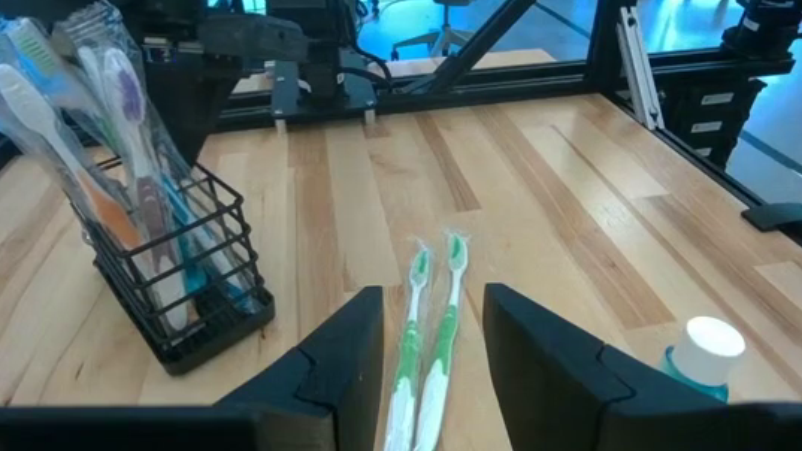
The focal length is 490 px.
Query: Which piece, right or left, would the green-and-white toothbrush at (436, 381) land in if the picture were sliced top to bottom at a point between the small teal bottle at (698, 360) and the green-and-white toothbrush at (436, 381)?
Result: left
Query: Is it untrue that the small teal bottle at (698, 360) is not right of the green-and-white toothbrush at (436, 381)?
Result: yes
